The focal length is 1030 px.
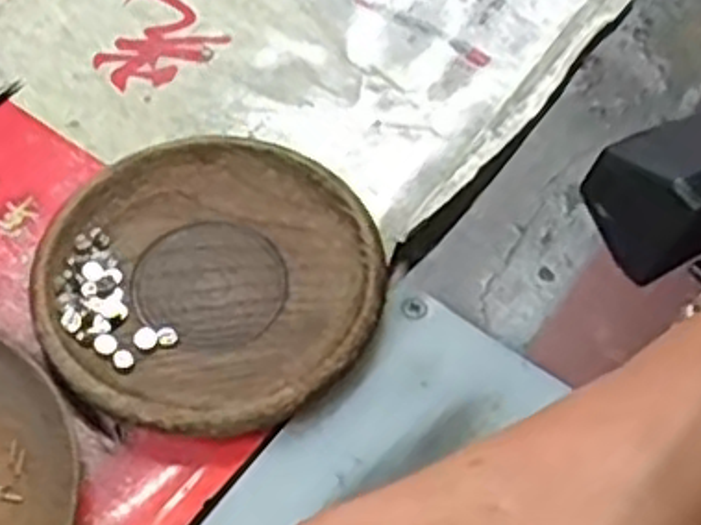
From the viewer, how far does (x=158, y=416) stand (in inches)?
12.31

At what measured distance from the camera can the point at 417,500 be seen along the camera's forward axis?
0.667 feet

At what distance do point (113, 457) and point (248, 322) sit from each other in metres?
0.06

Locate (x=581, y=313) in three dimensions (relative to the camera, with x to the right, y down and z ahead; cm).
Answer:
(7.7, 1.7, 36.2)

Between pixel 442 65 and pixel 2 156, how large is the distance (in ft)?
0.57

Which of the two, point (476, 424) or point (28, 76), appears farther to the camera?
point (28, 76)

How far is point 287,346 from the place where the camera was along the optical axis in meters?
0.34

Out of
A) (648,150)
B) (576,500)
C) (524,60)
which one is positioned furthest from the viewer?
(524,60)

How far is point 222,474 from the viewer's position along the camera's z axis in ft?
1.04

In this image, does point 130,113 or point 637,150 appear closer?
point 637,150

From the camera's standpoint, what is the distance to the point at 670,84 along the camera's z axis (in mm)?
420

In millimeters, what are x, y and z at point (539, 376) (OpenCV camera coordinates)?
(60, 37, 342)

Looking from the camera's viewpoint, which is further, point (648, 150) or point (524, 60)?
point (524, 60)

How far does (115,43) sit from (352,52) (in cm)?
9.5

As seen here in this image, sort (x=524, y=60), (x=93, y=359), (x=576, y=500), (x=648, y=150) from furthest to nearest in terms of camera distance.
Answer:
(x=524, y=60) > (x=93, y=359) > (x=648, y=150) > (x=576, y=500)

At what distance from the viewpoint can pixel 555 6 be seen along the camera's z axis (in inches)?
17.16

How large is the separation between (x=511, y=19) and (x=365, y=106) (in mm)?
75

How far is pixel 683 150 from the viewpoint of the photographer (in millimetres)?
260

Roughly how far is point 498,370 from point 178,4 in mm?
202

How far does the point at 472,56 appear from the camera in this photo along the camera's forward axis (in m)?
0.42

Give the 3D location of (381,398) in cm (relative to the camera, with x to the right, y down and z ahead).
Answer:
(1.0, 4.4, 33.4)

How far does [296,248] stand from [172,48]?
10.9 cm

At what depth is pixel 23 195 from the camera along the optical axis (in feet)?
1.21
